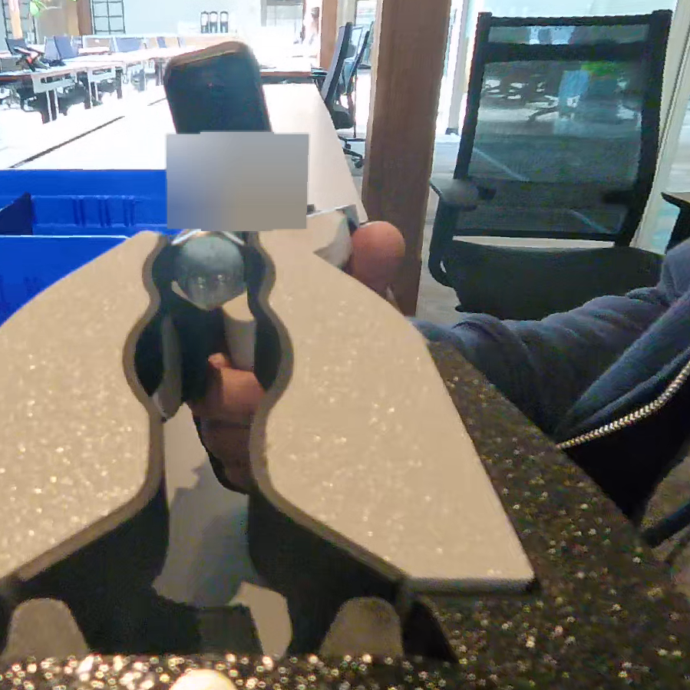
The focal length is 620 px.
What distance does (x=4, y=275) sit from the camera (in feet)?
1.138

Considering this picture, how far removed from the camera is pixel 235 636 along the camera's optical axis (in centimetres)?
24.0

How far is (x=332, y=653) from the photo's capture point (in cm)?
6.0

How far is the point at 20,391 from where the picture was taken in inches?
3.04

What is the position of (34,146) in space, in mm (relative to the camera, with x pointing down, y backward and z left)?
(-415, -1149, 653)

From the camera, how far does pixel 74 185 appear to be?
51.8 centimetres

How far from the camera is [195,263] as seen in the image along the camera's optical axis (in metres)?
0.124

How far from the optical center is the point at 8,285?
1.149 ft

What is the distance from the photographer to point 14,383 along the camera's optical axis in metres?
0.078

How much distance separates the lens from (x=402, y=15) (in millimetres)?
1670

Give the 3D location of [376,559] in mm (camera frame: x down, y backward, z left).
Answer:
(22, -68, -2)
